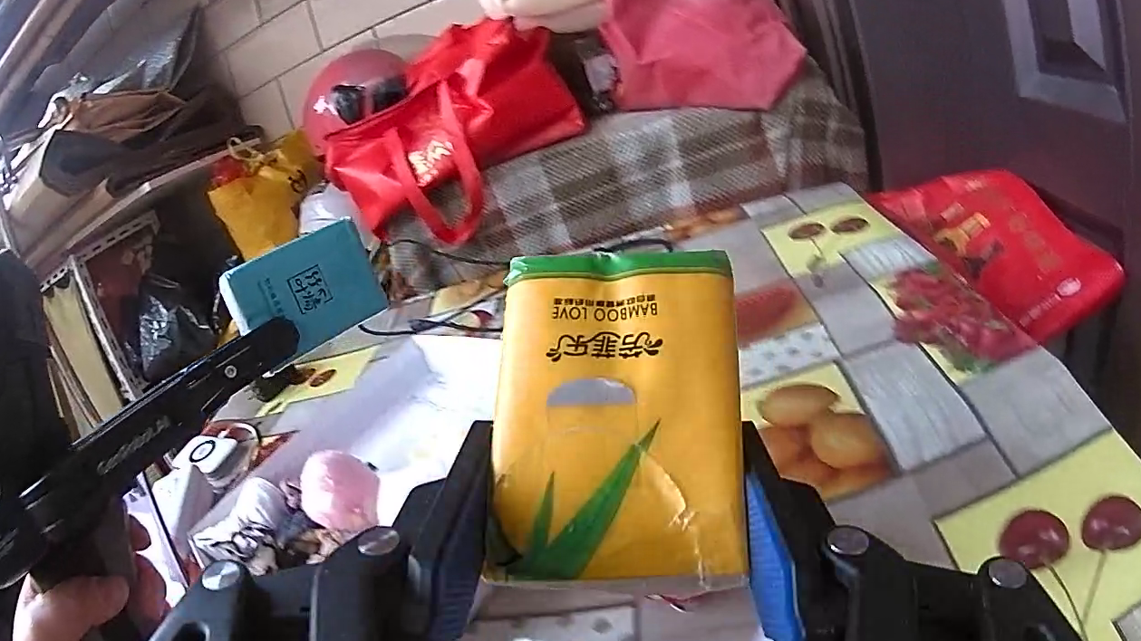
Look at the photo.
Prompt: What's the range from the camera to the yellow tissue pack?
Response: 100 mm

Prompt: 30 mm wide hole, the yellow tissue pack pass or not
Response: no

